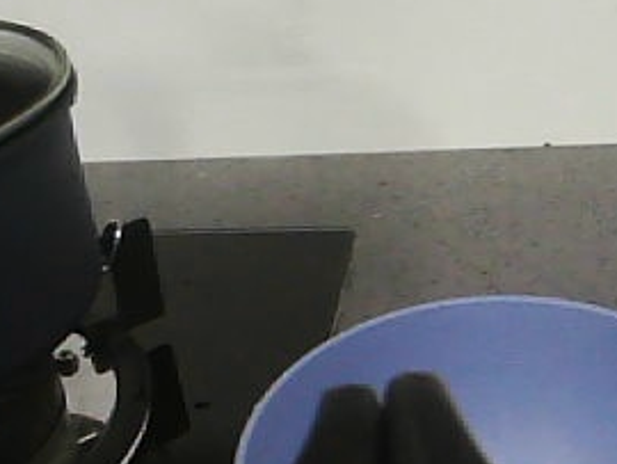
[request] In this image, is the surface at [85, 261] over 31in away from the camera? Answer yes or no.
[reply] No.
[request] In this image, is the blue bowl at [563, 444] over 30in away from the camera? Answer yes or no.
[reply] No.
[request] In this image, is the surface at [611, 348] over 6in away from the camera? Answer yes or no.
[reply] Yes.
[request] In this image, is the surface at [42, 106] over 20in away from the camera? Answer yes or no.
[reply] No.
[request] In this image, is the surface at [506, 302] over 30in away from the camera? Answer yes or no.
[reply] No.
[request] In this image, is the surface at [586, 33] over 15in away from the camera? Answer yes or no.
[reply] Yes.
